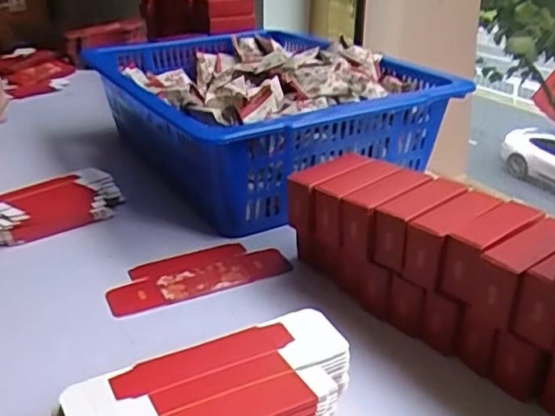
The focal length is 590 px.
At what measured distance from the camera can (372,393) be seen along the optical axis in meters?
0.43

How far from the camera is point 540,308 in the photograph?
396 millimetres

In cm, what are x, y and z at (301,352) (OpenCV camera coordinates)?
(1.5, 9.4, 38.1)

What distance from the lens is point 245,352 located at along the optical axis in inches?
14.81

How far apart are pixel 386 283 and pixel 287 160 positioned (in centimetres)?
19.1

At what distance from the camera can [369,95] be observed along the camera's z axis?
0.68 metres

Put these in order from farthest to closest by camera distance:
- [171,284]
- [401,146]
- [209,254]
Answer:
[401,146] → [209,254] → [171,284]

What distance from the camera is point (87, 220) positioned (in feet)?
2.05

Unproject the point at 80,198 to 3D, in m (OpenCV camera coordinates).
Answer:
(-0.210, -0.010, 0.625)

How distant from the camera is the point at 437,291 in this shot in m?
0.46

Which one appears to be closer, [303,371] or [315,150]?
[303,371]

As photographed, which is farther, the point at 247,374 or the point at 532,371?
the point at 532,371

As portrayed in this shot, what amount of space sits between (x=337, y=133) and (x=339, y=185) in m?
0.14

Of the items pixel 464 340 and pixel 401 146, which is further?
pixel 401 146

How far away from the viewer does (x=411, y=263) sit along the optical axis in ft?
1.53

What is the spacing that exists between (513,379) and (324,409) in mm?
160

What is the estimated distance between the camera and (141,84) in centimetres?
76.9

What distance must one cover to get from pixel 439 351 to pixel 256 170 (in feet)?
0.83

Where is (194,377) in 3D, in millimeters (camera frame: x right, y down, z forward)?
(-50, 102, 354)

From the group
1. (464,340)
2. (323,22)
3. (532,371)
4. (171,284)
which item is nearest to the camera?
(532,371)

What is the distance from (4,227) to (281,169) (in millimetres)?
288

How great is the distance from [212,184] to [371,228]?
0.675 feet

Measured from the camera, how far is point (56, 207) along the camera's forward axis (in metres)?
0.61
